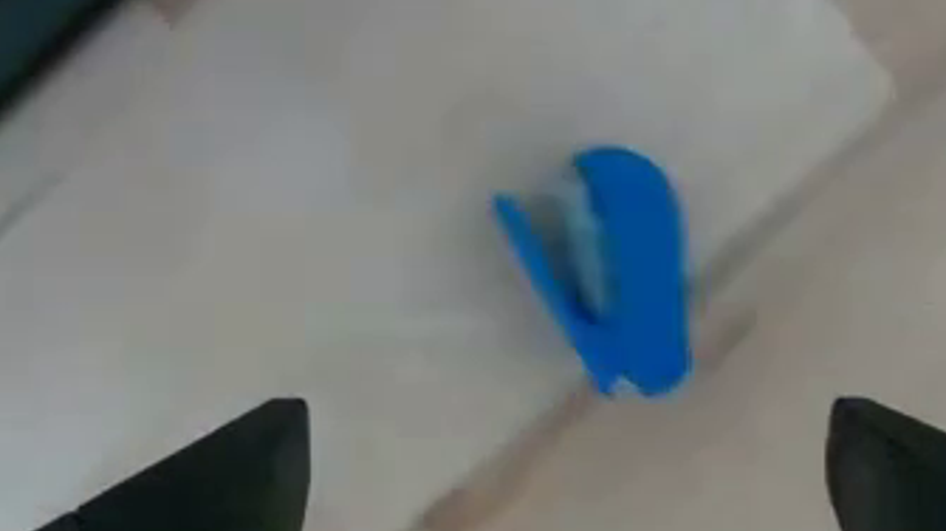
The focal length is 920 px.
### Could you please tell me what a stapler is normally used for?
Fastening sheets of paper together

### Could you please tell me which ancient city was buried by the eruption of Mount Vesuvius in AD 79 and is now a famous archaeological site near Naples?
That city was Pompeii, although nearby Herculaneum was buried as well.

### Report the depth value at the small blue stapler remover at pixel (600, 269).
The small blue stapler remover at pixel (600, 269) appears at a camera distance of 14.0 cm.

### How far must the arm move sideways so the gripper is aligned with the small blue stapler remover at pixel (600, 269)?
In the left-right direction, the small blue stapler remover at pixel (600, 269) is displaced from the claw by 0.6 cm right.

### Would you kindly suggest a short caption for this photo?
Small blue object on pale tiles

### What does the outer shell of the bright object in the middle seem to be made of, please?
Plastic, by the look of it

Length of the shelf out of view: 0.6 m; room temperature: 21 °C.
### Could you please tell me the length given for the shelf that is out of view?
The length given for the shelf is 0.6 m.

